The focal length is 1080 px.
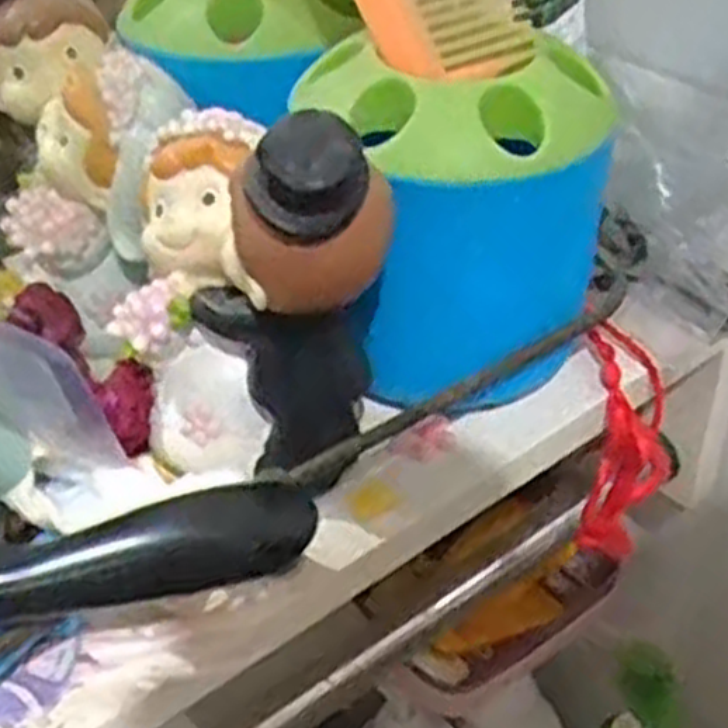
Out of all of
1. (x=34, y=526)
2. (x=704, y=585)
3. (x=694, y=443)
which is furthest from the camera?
(x=704, y=585)

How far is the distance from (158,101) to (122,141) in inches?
0.65

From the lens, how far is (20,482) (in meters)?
0.282

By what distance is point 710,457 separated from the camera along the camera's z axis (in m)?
0.433

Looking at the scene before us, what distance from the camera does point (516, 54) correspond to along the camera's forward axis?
12.24 inches

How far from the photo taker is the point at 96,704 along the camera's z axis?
268mm

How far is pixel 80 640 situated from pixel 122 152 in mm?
141

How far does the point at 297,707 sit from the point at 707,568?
25.2 centimetres

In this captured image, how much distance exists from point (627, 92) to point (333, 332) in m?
0.172

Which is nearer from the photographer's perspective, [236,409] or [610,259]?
[236,409]

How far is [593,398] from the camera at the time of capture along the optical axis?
35.4cm

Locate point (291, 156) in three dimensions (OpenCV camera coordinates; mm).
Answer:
(-16, -46, 241)

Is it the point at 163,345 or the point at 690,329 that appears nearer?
the point at 163,345

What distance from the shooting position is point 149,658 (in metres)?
0.279

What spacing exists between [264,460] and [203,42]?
14.0cm

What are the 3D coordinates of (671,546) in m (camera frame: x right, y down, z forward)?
(0.151, 0.090, 0.525)

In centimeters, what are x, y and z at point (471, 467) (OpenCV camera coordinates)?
(3.3, 3.1, 32.8)

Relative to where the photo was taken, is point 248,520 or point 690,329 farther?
point 690,329

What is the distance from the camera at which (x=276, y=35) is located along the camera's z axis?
354 mm

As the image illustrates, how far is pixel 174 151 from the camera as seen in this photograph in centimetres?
29.5

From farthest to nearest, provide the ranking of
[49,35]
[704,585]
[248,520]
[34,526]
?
[704,585]
[49,35]
[34,526]
[248,520]

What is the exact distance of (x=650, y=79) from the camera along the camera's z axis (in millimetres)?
387

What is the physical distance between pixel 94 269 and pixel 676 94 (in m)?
0.211
